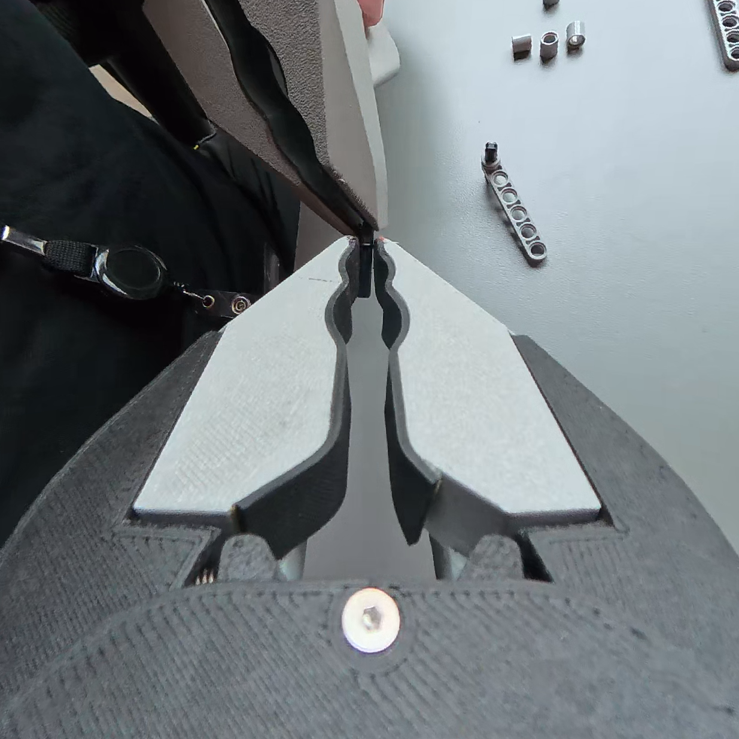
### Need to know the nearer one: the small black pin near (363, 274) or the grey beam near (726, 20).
The small black pin.

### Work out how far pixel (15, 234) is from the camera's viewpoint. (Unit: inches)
7.0 inches.

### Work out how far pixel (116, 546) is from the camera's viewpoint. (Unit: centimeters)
6.4 centimeters.

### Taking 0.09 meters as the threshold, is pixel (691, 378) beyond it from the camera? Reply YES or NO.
YES.

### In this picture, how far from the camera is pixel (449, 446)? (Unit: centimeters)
7.6 centimeters.

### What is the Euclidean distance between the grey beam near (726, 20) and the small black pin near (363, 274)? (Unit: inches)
7.4 inches.

